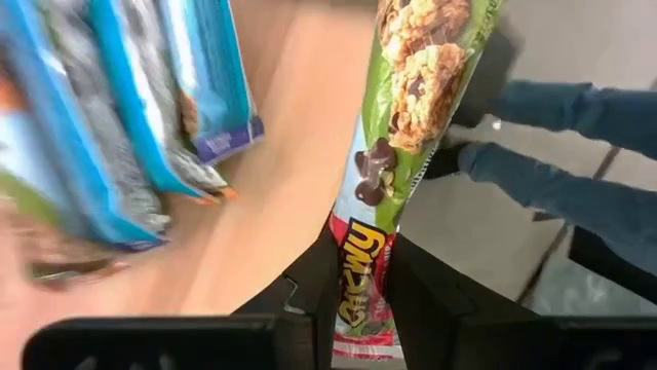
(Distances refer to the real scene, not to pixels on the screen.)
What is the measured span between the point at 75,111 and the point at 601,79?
173.7 cm

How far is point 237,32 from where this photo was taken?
0.515 feet

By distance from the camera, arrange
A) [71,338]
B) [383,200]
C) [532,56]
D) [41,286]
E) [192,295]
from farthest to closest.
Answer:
[532,56] > [192,295] > [41,286] > [383,200] > [71,338]

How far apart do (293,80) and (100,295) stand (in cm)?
15.4

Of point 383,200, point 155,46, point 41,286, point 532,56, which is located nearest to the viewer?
point 383,200

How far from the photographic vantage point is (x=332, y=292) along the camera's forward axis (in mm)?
72

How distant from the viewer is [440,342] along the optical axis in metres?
0.060

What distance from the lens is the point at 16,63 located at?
0.389ft

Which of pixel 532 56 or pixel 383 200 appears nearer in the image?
pixel 383 200

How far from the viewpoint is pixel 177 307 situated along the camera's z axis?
0.196m

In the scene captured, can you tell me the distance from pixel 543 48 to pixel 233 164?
53.59 inches

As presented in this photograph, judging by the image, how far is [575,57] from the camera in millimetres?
1234

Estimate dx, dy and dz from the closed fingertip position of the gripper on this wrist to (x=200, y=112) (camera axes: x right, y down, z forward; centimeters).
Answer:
(-6.6, -5.2, 3.3)

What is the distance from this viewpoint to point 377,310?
0.298 ft

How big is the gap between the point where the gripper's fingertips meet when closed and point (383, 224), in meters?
0.028

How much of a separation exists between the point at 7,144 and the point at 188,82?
69 mm

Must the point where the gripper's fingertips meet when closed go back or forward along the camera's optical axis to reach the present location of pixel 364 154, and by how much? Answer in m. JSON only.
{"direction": "back", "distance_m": 0.030}

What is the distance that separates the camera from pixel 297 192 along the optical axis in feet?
0.653

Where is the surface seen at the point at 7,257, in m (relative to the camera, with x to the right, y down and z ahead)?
(-0.151, 0.032, 0.154)

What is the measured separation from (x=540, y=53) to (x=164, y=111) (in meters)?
1.386

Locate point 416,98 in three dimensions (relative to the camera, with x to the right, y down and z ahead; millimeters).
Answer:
(19, -20, 73)

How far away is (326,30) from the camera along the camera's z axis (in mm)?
173

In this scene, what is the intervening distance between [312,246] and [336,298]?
0.064 feet

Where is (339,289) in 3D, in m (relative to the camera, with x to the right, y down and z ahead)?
(0.002, 0.027, 0.090)

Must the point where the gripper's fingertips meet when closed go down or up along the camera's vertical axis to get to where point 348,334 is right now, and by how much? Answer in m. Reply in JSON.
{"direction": "down", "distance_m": 0.021}

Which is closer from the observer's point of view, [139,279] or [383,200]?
[383,200]

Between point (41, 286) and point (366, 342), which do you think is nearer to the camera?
point (366, 342)
